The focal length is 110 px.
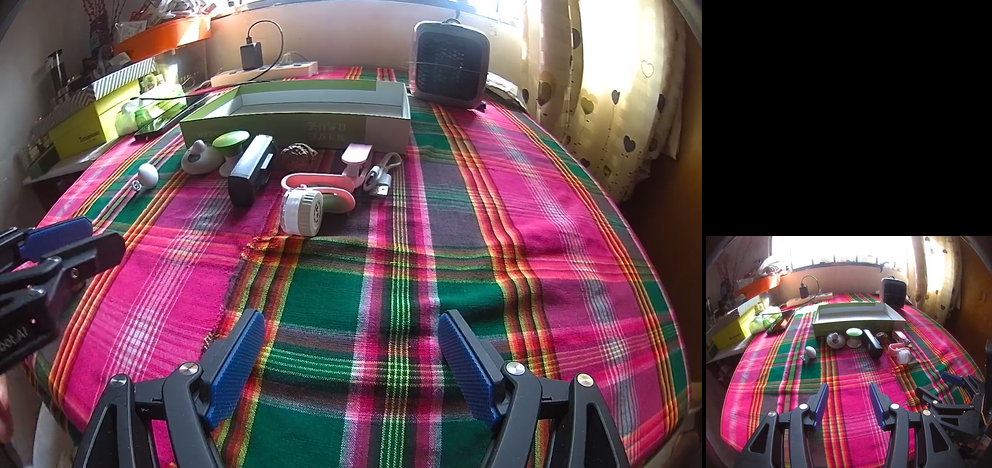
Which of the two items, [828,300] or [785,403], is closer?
[785,403]

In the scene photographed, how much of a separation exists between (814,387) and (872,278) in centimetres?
73.8

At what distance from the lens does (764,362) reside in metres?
0.20

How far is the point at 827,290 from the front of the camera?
60.3 cm

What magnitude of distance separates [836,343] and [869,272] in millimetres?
643

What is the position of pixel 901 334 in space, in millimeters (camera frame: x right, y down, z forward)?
(121, -53, 231)

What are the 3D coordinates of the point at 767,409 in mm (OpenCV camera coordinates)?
(-132, 85, 129)

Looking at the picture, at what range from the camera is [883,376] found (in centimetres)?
17.7

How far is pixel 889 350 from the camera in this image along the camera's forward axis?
0.21m

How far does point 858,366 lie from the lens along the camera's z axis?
195 millimetres

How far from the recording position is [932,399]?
10.5cm

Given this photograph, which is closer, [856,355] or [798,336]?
[856,355]

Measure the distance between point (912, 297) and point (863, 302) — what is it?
0.42 metres

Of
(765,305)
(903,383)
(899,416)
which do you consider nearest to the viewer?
(899,416)

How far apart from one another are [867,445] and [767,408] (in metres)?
0.16

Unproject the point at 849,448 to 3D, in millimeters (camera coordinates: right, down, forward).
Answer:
(1, 111, 100)

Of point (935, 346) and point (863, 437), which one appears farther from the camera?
point (935, 346)

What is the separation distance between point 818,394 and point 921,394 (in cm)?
14.3

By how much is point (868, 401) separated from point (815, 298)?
1.755 feet

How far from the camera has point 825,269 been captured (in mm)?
507

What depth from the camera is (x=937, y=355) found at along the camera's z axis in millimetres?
211

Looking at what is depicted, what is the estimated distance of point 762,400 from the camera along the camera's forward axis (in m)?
0.14

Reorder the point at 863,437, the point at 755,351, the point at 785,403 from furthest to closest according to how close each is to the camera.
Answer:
the point at 755,351 → the point at 785,403 → the point at 863,437
